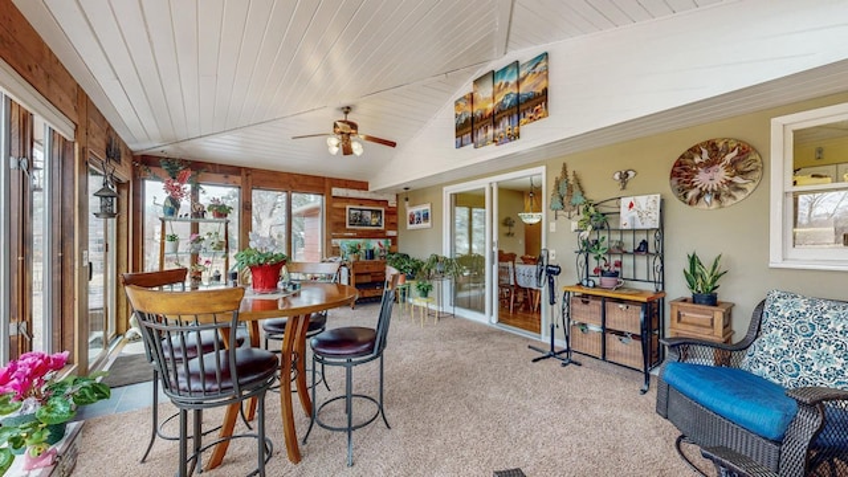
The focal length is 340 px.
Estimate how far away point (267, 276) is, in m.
2.242
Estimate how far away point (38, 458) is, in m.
1.443
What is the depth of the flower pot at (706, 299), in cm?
265.0
